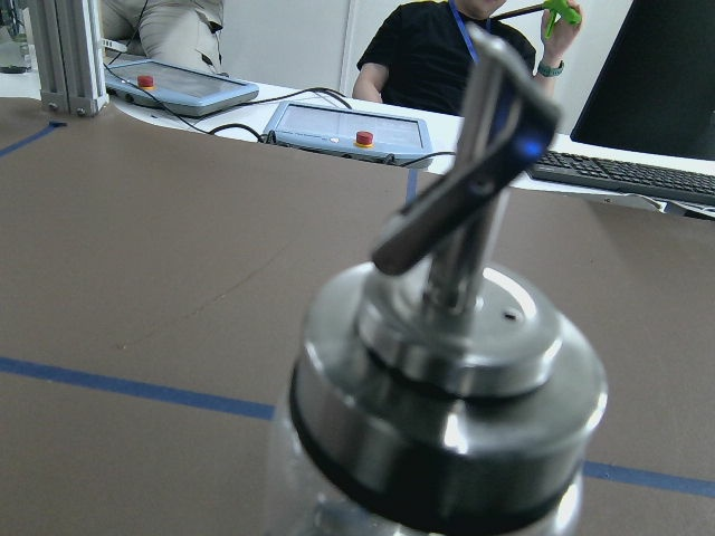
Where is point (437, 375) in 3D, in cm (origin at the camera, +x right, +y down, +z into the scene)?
(1.1, 1.6, 7.4)

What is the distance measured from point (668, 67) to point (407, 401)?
0.73 meters

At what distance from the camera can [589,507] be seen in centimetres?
25.7

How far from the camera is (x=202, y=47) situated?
4.650 feet

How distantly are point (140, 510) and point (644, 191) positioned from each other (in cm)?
99.7

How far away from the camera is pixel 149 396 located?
27.7 centimetres

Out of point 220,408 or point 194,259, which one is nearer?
point 220,408

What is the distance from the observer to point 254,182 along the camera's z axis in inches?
20.71

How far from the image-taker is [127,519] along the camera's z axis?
0.22 metres

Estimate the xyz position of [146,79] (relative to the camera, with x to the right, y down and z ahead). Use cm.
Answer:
(-40.0, -35.3, 97.5)

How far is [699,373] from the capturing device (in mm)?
364

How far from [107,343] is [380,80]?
1.47 m

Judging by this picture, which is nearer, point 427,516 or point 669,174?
point 427,516

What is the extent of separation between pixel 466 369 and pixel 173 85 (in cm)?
110.7

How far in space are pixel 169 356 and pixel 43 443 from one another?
7.7 cm

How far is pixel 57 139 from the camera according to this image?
54.6 cm

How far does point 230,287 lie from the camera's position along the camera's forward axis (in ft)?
1.21

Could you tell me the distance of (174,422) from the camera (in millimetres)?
265

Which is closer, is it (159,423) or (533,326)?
(533,326)

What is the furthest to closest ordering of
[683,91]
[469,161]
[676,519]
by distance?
[683,91], [676,519], [469,161]

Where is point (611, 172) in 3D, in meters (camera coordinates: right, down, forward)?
(0.487, -0.181, 0.994)

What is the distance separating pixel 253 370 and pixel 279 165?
1.050 feet

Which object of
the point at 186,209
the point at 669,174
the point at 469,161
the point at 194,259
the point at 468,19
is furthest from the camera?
the point at 468,19
